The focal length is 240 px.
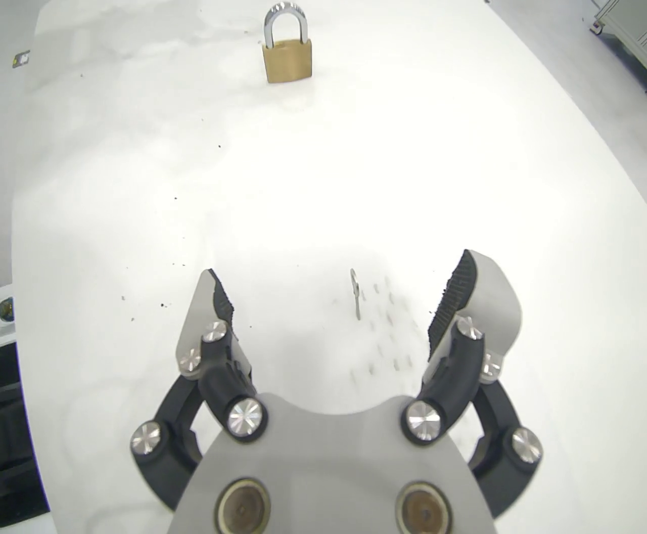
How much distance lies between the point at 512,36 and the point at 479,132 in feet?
0.71

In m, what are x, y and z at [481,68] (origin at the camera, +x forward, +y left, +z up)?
(0.268, -0.184, 0.215)

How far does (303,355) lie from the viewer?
6.13 inches

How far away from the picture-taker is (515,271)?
0.613ft

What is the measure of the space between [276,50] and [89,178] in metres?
0.20

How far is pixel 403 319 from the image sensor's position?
0.17m

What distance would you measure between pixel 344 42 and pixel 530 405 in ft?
1.24

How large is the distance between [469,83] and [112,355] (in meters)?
0.41

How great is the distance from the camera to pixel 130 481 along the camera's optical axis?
0.412ft

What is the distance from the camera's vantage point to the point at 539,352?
0.17 metres

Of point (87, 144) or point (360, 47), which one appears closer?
point (87, 144)

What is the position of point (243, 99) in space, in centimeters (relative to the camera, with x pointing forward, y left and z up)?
(22.5, 7.6, 14.5)

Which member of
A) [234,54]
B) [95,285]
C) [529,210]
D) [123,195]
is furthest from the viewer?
[234,54]

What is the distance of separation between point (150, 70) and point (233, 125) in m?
0.12

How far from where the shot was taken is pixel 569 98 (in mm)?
268

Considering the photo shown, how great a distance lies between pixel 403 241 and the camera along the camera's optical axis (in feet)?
0.61

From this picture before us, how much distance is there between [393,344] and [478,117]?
24.3 cm

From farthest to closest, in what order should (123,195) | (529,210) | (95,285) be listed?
(529,210), (123,195), (95,285)

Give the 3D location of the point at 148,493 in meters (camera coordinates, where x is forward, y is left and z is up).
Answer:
(0.124, 0.104, -0.143)

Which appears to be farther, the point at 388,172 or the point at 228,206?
the point at 388,172

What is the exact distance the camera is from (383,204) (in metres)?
0.20

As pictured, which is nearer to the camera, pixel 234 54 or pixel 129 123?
pixel 129 123

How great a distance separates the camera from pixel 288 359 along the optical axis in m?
0.15
